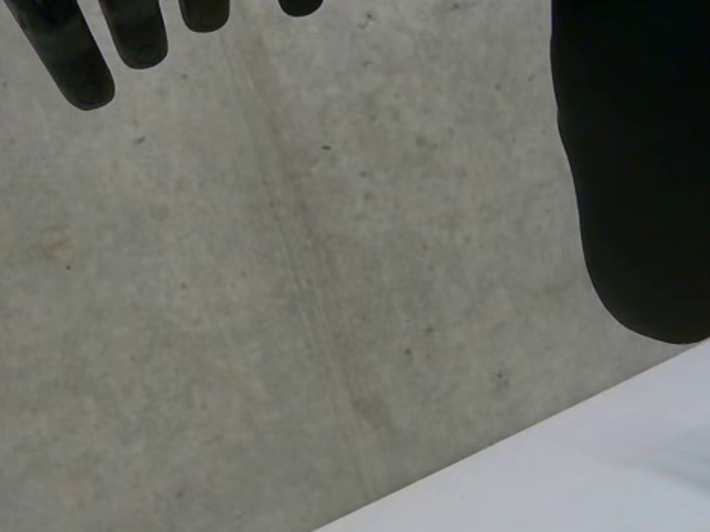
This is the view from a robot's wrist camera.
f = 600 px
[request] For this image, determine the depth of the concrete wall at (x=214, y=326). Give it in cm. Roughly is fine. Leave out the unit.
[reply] 67
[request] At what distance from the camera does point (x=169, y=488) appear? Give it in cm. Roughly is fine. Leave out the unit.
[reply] 65
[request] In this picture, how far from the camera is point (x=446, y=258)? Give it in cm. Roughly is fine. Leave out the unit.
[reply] 77
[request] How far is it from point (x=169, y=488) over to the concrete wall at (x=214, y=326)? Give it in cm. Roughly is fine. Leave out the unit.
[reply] 18
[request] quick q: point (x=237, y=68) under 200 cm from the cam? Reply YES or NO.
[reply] YES
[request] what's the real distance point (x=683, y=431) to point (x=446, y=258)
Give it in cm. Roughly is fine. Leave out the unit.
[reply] 33
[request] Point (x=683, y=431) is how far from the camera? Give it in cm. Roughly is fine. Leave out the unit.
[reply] 70
